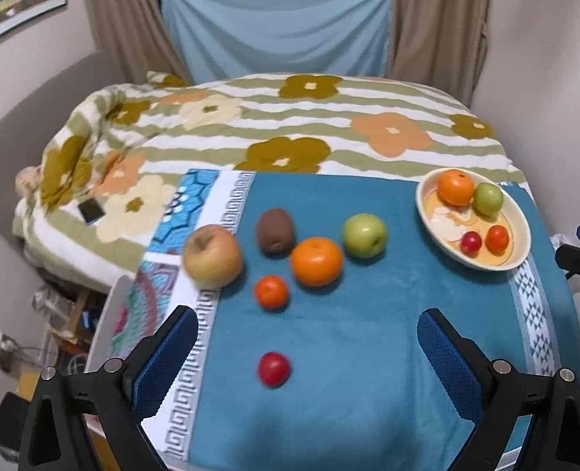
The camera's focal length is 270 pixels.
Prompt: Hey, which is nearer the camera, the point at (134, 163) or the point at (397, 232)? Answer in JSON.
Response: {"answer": "point at (397, 232)"}

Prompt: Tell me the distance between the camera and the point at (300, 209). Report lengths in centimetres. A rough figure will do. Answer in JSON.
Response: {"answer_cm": 39}

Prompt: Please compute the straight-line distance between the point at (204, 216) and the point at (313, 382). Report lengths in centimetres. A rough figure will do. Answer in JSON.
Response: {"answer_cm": 28}

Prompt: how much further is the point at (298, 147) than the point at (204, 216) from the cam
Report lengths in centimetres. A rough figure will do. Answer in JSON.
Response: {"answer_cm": 40}

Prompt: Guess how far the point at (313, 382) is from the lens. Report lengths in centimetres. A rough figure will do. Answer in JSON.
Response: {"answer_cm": 24}

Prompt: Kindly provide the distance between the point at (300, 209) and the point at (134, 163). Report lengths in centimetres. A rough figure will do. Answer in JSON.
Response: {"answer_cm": 78}

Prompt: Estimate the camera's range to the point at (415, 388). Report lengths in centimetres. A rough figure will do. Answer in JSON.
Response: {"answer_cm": 22}

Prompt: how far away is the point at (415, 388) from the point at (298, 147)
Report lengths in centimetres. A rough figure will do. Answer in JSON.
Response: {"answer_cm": 71}

